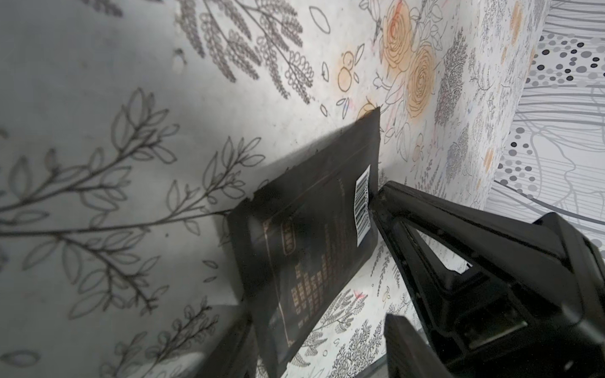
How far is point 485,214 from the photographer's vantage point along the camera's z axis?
13.0cm

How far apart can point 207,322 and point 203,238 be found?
26 millimetres

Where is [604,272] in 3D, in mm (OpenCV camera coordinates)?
(138, 35, 126)

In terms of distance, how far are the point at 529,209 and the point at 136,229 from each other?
712mm

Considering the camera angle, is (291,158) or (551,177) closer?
(291,158)

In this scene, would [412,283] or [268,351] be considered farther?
[412,283]

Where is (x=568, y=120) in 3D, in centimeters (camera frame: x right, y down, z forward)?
(54.3, -13.2, 54.7)

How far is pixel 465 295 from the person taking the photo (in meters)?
0.136

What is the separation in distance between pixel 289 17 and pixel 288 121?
2.7cm

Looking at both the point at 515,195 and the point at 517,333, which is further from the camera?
the point at 515,195

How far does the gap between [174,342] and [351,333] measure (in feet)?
0.411

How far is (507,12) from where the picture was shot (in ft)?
0.883

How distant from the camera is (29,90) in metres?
0.046

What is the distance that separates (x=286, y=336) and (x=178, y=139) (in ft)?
0.269

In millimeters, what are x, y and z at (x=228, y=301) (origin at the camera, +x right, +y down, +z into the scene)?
(-23, 32, 92)

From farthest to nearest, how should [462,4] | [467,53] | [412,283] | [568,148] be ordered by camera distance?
[568,148] > [467,53] > [462,4] > [412,283]

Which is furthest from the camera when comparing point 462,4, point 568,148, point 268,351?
point 568,148

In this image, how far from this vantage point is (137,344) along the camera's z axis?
7.3 cm

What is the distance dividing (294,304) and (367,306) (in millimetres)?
94

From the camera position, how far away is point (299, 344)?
0.121 m

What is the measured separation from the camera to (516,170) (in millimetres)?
587

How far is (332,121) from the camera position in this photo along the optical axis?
0.105 m

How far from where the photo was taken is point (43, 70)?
4.6 cm
